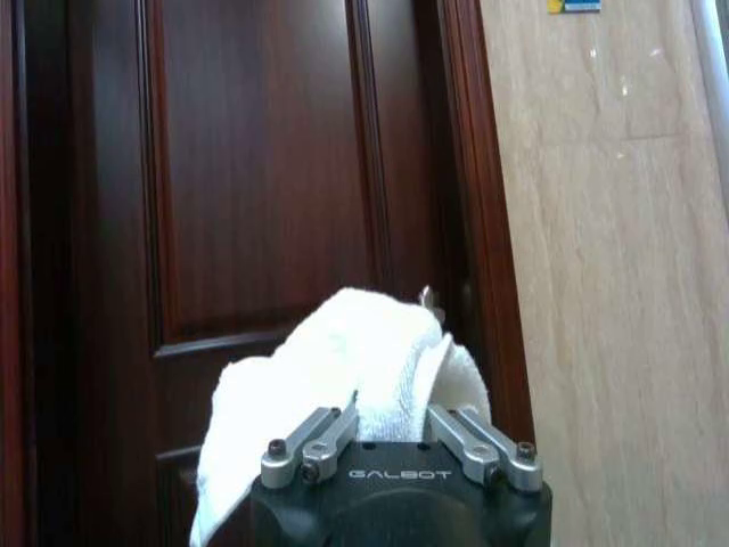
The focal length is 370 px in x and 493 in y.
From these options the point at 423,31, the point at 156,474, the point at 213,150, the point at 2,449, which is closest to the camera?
the point at 2,449

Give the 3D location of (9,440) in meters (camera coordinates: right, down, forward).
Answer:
(-0.484, 0.168, 0.496)

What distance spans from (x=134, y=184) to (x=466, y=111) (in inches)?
23.84

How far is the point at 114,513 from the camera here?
59.8 cm

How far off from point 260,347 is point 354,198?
0.27 meters

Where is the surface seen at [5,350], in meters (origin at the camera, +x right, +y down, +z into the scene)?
(-0.503, 0.080, 0.508)

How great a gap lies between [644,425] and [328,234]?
0.63m

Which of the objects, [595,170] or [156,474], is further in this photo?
[595,170]

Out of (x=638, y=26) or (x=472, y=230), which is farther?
(x=638, y=26)

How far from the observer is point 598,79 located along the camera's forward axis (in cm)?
72.9

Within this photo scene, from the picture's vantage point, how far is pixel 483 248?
25.23 inches

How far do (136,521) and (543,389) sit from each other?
705mm

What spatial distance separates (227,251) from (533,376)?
1.867ft

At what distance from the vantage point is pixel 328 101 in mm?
732

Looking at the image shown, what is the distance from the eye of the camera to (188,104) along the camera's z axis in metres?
0.69

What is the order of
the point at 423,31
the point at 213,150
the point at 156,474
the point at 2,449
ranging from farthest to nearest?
the point at 423,31 > the point at 213,150 > the point at 156,474 > the point at 2,449

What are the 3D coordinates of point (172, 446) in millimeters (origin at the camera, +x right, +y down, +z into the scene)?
(-335, 219, 624)

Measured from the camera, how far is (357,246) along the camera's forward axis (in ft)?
2.34

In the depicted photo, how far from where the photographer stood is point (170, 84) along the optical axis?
69.0 cm

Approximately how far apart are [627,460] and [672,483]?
0.09 metres

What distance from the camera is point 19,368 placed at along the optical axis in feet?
1.68

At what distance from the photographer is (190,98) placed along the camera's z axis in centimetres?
69.3

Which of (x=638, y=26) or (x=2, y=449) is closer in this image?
(x=2, y=449)
